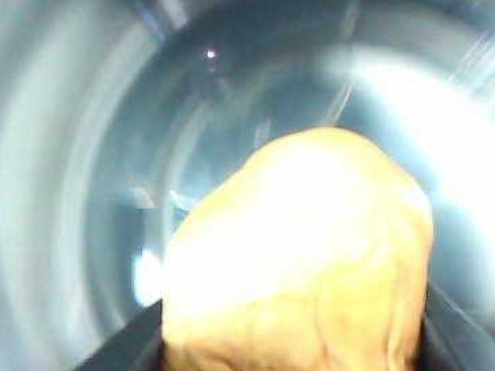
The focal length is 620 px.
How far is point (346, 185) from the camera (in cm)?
9.8
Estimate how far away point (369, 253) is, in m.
0.094
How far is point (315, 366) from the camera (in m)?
0.087
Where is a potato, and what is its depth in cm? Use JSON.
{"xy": [296, 267], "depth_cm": 9.1}
